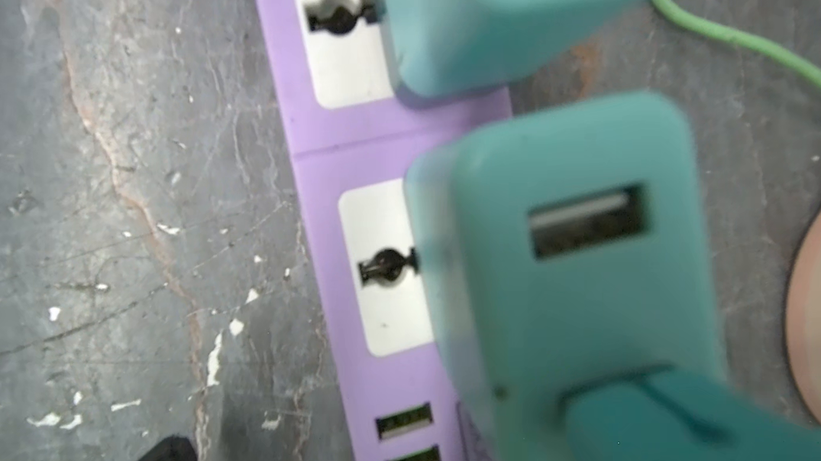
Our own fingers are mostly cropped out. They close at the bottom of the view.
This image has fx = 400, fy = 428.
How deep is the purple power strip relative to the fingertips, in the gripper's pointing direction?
0.018 m
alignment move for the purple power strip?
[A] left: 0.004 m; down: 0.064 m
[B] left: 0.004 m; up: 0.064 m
B
